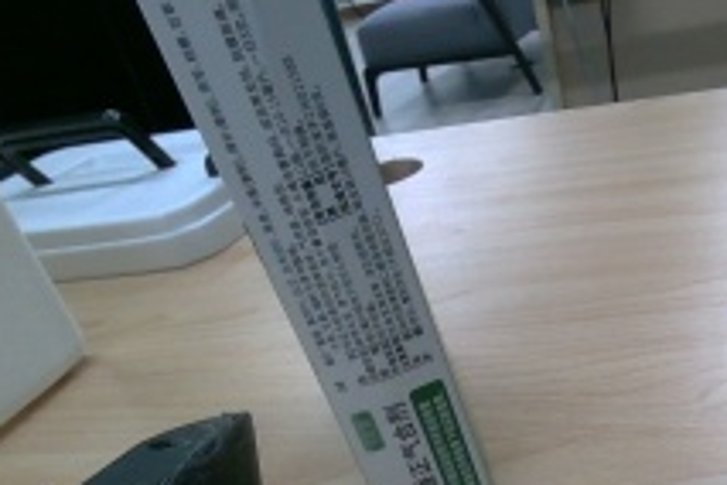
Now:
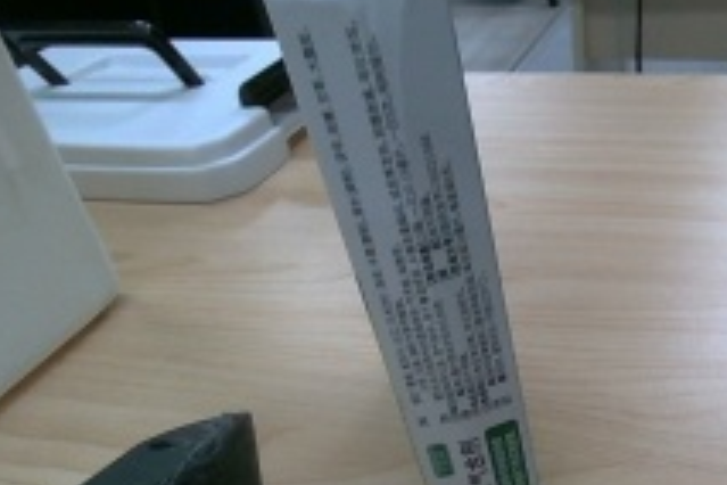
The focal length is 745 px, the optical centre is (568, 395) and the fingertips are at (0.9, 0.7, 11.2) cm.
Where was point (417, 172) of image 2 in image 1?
[285, 98]
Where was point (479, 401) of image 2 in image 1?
[397, 358]
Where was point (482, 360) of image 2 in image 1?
[392, 311]
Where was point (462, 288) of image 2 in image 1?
[356, 228]
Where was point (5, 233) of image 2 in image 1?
out of view
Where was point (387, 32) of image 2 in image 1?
out of view
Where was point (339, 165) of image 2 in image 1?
[203, 96]
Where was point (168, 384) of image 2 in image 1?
[130, 427]
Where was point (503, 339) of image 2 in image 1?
[411, 288]
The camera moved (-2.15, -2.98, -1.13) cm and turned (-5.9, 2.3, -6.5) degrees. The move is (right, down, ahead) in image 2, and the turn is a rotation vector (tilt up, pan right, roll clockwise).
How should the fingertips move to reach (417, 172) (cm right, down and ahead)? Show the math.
Match in image 1: (285, 98)
Lens distortion: small
With the camera's turn undone = (285, 98) rotated by (5.9, -2.3, 6.5) degrees = (277, -35)
Parallax in y = -35 − 172 = -207 px
Pixels from centre = -35 − 395 = -430 px
Depth = (focal length × move down − pixels from centre × move ahead) / parallax = (745 × (-2.98) − (-430) × (-1.13)) / (-207) = (-2220.1 − 485.9) / (-207) = -2706 / (-207) = 13.1 cm
Right of the camera = (x − centre x) × depth / focal length = (417 − 568) × 13.1 / 745 = -2.7 cm
Down from the camera = (y − centre y) × depth / focal length = (172 − 395) × 13.1 / 745 = -3.9 cm
Offset = (right, down, depth) − fingertips = (-2.7, -3.9, 13.1) − (0.9, 0.7, 11.2) = (-3.6, -4.6, 1.9) cm
Between the fingers? no
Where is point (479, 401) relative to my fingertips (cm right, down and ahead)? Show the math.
Match in image 1: (397, 358)
Lens distortion: small
With the camera's turn undone = (397, 358) rotated by (5.9, -2.3, 6.5) degrees = (373, 258)
Parallax in y = 258 − 401 = -143 px
Pixels from centre = 258 − 395 = -137 px
Depth = (focal length × move down − pixels from centre × move ahead) / parallax = (745 × (-2.98) − (-137) × (-1.13)) / (-143) = (-2220.1 − 154.81) / (-143) = -2374.91 / (-143) = 16.6 cm
Right of the camera = (x − centre x) × depth / focal length = (479 − 568) × 16.6 / 745 = -2.0 cm
Down from the camera = (y − centre y) × depth / focal length = (401 − 395) × 16.6 / 745 = 0.1 cm
Offset = (right, down, depth) − fingertips = (-2.0, 0.1, 16.6) − (0.9, 0.7, 11.2) = (-2.9, -0.6, 5.4) cm
Between the fingers? no
